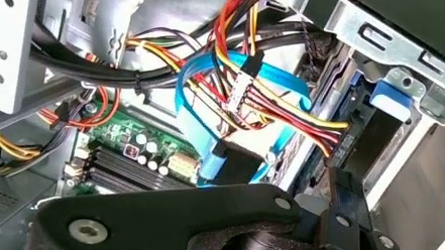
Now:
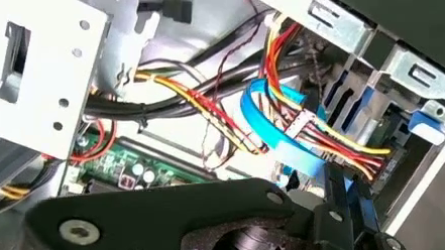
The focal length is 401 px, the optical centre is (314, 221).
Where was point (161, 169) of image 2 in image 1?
[165, 141]
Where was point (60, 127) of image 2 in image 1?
[1, 80]
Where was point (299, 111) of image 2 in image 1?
[237, 74]
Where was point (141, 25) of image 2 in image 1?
out of view
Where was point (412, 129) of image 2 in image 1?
[372, 101]
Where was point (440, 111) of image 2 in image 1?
[407, 81]
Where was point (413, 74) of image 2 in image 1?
[364, 34]
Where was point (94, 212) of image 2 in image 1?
on the gripper
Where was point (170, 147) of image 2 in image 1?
[173, 119]
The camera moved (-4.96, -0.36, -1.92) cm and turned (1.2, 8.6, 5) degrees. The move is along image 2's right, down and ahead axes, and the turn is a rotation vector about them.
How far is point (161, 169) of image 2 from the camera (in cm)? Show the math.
Match in image 1: (165, 141)
Lens distortion: small
Without the rotation = (165, 141) rotated by (-1.2, -8.6, -5) degrees = (86, 161)
Parallax in x = 86 - 161 = -75 px
Pixels from centre = 86 - 314 = -228 px
Depth = (focal length × move right - pixels from centre × move ahead) / parallax = (401 × (-4.96) - (-228) × (-1.92)) / (-75) = (-1988.96 - 437.76) / (-75) = -2426.72 / (-75) = 32.4 cm
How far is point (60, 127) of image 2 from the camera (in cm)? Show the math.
Match in image 1: (1, 80)
Lens distortion: small
Without the rotation = (1, 80) rotated by (-1.2, -8.6, -5) degrees = (-120, 104)
Parallax in x = -120 - 60 = -180 px
Pixels from centre = -120 - 314 = -434 px
Depth = (focal length × move right - pixels from centre × move ahead) / parallax = (401 × (-4.96) - (-434) × (-1.92)) / (-180) = (-1988.96 - 833.28) / (-180) = -2822.24 / (-180) = 15.7 cm
